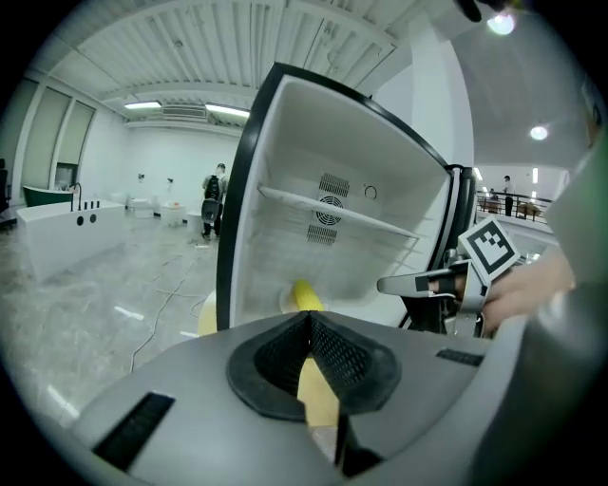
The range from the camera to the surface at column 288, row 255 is 41.1cm.
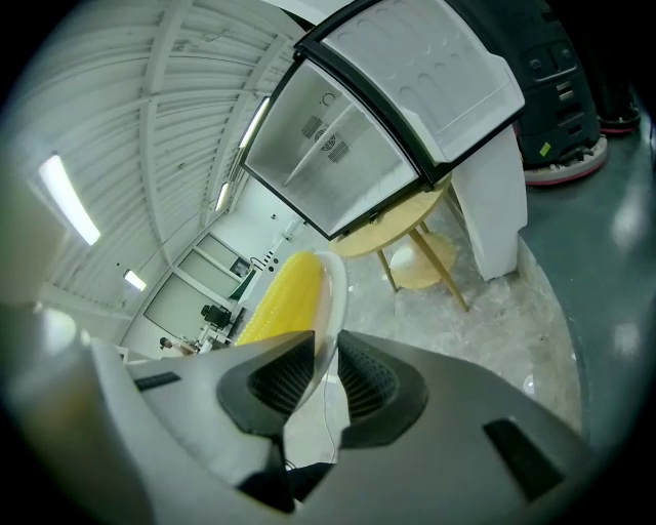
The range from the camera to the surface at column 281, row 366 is 6.9cm.
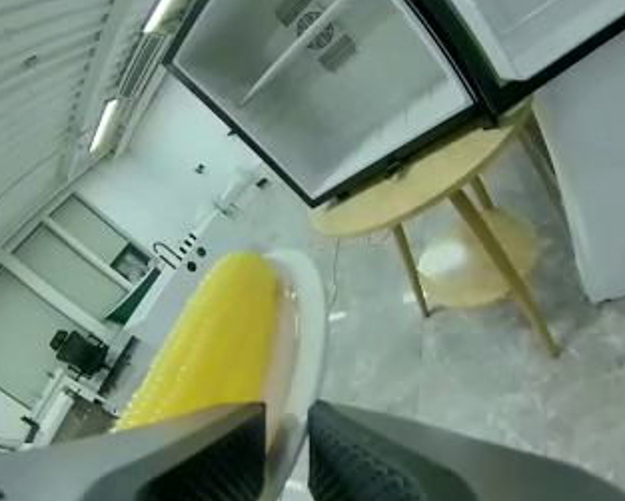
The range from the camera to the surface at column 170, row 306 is 260.7cm.
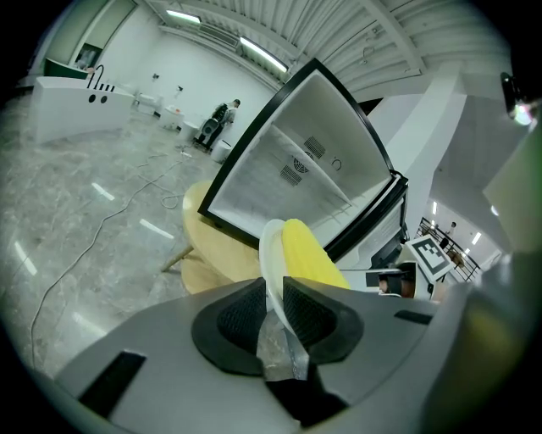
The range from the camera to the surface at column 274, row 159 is 46.4cm.
